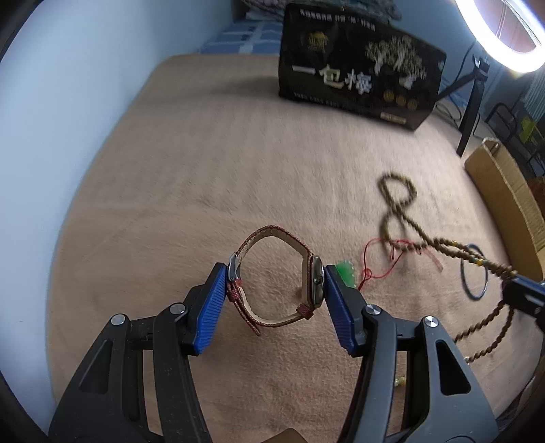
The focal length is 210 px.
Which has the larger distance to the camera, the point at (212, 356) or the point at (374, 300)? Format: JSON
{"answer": "point at (374, 300)"}
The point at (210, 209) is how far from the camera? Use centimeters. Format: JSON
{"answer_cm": 18.1}
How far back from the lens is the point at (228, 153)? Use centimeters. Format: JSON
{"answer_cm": 21.3}
